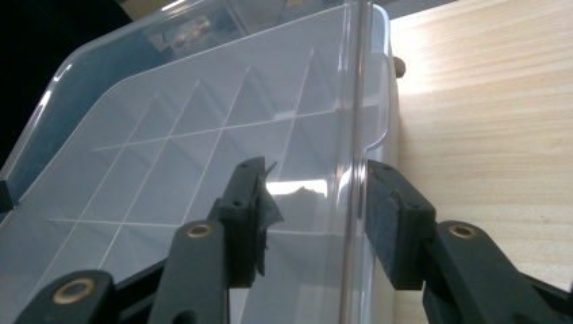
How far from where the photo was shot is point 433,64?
0.253 meters

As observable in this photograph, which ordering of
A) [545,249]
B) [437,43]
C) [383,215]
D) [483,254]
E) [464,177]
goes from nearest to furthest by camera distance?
[483,254] < [383,215] < [545,249] < [464,177] < [437,43]

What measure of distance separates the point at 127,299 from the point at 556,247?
192mm

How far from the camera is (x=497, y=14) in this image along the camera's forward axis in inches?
9.93

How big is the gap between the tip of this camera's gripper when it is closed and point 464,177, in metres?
0.130

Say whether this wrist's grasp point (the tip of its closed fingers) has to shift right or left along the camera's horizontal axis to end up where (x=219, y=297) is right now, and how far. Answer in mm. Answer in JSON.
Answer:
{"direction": "left", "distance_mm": 20}

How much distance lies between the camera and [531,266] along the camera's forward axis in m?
0.148

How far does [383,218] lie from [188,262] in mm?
54

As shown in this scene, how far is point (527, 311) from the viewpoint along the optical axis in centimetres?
4.9

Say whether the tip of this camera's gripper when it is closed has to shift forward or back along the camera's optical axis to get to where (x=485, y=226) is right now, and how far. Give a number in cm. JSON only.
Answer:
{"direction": "forward", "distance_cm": 5.5}

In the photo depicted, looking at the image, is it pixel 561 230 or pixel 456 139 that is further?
pixel 456 139

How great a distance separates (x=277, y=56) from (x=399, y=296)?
0.188 m

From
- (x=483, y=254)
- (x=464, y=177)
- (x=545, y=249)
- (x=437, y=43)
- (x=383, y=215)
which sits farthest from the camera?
(x=437, y=43)

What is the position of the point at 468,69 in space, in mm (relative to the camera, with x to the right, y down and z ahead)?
(146, -74, 234)

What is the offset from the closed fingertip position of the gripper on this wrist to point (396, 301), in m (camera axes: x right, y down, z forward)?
(0.054, 0.073, 0.052)

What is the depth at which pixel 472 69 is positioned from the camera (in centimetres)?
23.2

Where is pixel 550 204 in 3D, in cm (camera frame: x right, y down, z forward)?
(14.5, 2.3, 15.9)

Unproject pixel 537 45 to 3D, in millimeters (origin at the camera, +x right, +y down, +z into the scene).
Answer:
(188, -87, 219)

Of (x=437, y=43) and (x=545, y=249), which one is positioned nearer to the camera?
(x=545, y=249)

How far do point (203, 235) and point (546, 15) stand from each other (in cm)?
30.5

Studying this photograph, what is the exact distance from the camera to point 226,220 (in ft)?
0.238

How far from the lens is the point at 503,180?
0.579ft

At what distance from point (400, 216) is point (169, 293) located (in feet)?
0.183

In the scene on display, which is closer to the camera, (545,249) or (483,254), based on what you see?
(483,254)

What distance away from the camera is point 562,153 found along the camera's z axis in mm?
171

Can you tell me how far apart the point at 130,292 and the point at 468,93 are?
24.6 cm

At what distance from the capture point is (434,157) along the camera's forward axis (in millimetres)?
205
